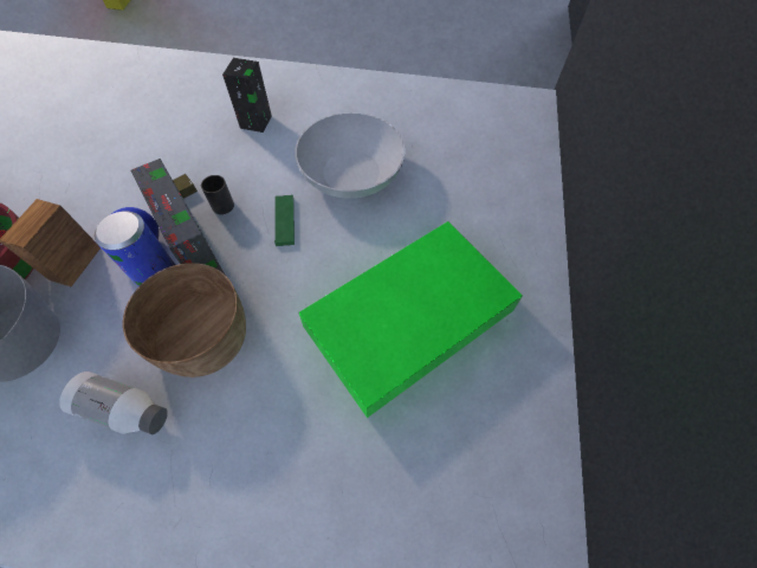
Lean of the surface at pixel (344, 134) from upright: 44°
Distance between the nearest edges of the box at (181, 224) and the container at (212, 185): 2.9 centimetres
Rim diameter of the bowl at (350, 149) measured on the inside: 16.2 centimetres
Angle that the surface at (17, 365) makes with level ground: 80°
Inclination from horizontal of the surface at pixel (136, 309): 89°
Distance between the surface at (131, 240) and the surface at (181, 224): 6.5 centimetres
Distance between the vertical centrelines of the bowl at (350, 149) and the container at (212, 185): 20.7 centimetres
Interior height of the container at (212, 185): 4.6 centimetres
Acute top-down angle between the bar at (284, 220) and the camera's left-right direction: 84°
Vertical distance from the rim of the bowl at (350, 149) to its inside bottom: 4.7 centimetres
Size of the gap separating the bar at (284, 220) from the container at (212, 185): 6.4 centimetres
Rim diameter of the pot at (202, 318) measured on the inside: 12.5 centimetres
